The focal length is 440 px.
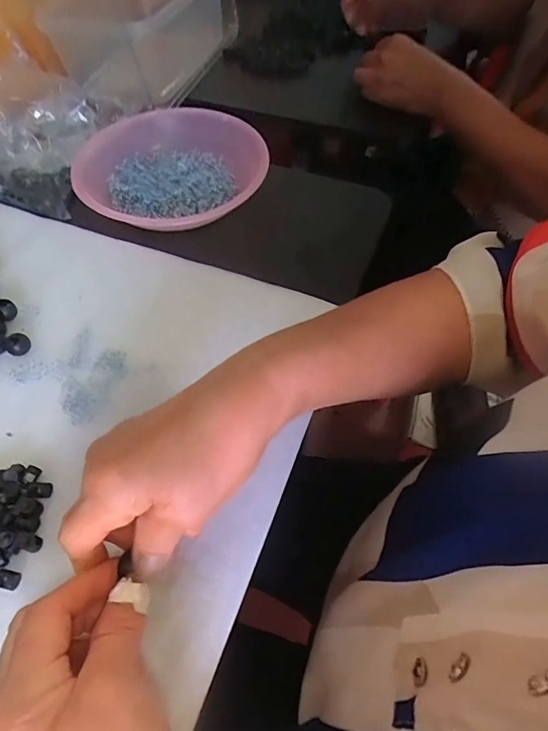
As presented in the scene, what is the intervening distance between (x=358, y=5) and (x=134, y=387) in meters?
0.601

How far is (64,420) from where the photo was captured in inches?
12.34

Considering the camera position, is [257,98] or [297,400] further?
[257,98]

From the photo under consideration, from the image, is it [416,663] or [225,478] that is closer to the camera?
[225,478]

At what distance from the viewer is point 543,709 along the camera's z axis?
15.8cm

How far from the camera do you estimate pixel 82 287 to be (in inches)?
15.34

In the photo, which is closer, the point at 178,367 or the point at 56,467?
the point at 56,467

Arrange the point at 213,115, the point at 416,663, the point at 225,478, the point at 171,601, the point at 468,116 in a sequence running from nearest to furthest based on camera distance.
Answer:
the point at 225,478
the point at 416,663
the point at 171,601
the point at 213,115
the point at 468,116

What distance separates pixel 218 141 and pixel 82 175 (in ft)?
0.491

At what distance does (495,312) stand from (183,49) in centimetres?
78.1

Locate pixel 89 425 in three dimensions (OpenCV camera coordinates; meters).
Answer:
(-0.130, 0.042, 0.311)

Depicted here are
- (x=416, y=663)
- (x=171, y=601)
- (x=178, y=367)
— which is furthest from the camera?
(x=178, y=367)

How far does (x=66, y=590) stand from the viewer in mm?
218

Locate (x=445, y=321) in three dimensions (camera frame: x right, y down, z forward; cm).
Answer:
(10.4, -2.6, 26.7)

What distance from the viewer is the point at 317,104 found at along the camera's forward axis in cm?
68.4

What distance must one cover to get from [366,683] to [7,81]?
0.604 m

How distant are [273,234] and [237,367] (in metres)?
0.395

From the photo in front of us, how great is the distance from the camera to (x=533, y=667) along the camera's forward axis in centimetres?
17.2

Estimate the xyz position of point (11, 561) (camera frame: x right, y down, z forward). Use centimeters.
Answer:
(-15.5, 11.6, 26.1)

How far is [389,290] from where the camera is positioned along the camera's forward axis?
289 millimetres

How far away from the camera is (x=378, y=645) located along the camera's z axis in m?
0.258

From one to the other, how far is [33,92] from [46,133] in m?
0.050

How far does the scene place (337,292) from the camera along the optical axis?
0.642 metres
